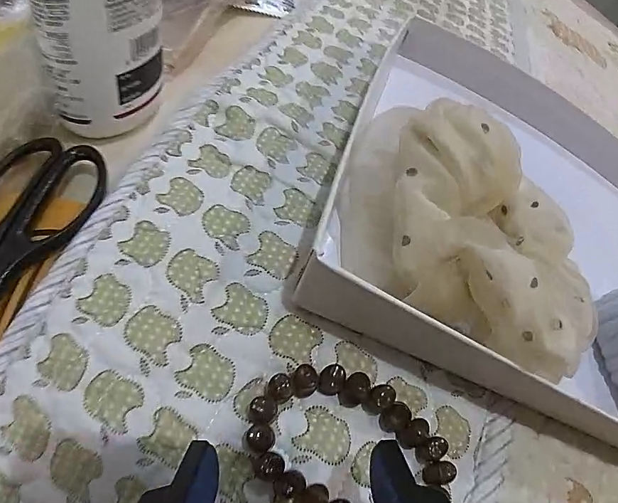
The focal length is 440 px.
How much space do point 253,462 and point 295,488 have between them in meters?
0.016

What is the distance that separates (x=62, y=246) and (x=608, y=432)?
23.4 centimetres

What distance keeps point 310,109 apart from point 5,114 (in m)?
0.145

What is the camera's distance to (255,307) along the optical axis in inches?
6.06

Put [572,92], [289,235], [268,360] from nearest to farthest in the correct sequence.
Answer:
[268,360] < [289,235] < [572,92]

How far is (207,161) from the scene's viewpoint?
0.184m

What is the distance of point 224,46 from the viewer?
238 millimetres

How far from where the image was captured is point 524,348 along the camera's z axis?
0.128m

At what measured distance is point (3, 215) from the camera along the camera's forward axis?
148 mm

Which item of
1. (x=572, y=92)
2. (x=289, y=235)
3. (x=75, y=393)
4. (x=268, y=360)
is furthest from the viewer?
(x=572, y=92)

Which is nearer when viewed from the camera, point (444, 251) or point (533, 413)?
point (444, 251)

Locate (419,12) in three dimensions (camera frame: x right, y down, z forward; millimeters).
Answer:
(93, -208, 326)

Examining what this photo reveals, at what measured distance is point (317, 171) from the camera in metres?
0.196

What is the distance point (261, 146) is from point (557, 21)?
1.729 ft

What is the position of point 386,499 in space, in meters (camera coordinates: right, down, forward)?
(0.019, 0.057, 0.090)

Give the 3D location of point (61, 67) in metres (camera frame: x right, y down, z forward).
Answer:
(-0.096, -0.079, 0.145)

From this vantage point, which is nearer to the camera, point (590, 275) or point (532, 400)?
point (532, 400)

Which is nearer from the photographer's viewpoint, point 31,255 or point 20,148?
point 31,255

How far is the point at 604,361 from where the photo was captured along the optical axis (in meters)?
0.180

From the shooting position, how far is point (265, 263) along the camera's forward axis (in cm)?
16.4

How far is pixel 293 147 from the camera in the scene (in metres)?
0.199

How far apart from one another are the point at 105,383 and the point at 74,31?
12.8 centimetres

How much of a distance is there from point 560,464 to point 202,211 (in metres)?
0.186
